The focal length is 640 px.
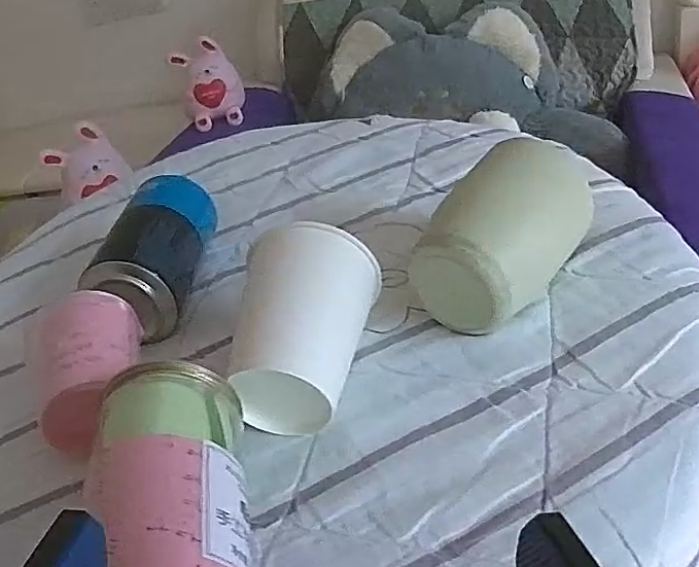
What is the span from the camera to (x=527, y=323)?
0.34 metres

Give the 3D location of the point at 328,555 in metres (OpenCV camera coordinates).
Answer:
(-0.007, 0.108, 0.238)

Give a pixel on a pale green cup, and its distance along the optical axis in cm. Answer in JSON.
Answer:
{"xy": [500, 248], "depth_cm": 30.7}

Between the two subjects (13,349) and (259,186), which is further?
(259,186)

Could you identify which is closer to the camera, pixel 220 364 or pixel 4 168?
pixel 220 364

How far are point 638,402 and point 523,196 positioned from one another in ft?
0.40

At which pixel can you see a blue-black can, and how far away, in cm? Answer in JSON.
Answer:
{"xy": [155, 248], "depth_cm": 36.5}

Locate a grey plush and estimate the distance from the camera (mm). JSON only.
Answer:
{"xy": [445, 78], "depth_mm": 984}

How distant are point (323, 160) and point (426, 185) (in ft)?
0.35

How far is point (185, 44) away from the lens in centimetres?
146.8

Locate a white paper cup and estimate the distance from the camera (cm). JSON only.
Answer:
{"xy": [301, 321], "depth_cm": 28.6}

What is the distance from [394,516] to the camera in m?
0.25

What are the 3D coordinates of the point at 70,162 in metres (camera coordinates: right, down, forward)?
(-0.364, -0.168, 0.775)

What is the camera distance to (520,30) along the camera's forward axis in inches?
38.71

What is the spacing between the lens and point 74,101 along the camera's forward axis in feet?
5.43

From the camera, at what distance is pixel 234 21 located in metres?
1.40

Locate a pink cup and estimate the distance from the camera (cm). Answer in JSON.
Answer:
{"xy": [74, 360], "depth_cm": 28.7}

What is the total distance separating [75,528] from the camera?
96 mm

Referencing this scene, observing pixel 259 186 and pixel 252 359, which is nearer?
pixel 252 359

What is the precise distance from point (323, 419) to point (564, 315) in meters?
0.15

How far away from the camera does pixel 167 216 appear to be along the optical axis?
0.39m

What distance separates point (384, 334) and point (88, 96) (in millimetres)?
1596
